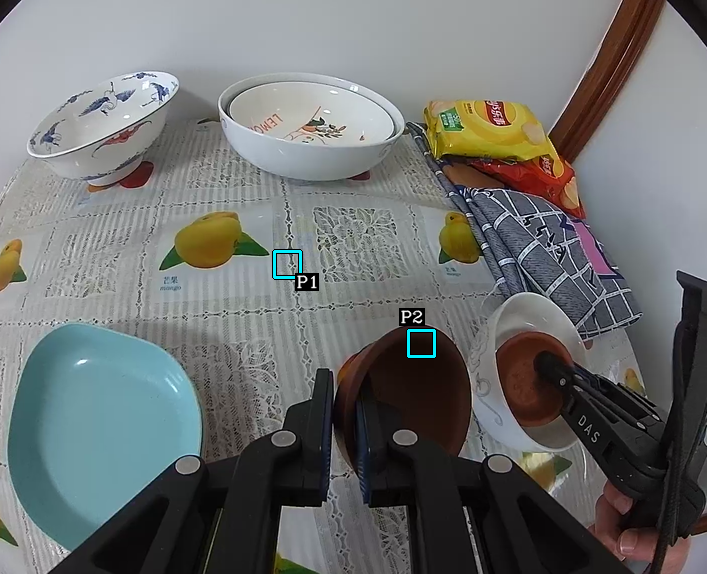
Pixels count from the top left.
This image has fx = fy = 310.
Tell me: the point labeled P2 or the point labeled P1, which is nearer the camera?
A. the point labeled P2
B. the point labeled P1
A.
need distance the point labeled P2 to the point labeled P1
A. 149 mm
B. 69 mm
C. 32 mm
A.
